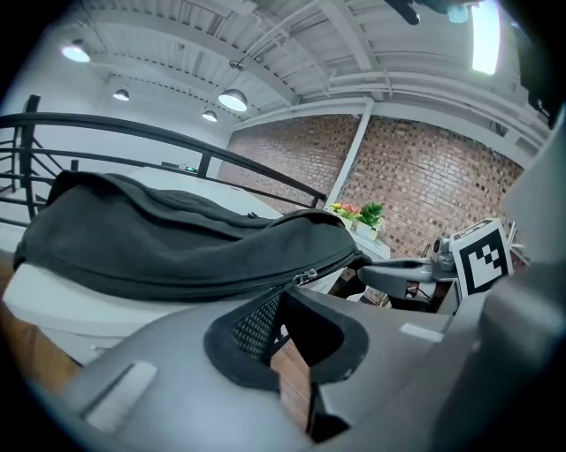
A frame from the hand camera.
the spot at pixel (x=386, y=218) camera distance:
1.32 m.
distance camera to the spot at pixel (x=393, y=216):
1.26 m.
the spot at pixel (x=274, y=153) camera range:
2.87 m.
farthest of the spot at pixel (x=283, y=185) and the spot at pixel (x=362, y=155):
The spot at pixel (x=283, y=185).
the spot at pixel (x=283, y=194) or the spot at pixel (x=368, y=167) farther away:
The spot at pixel (x=283, y=194).
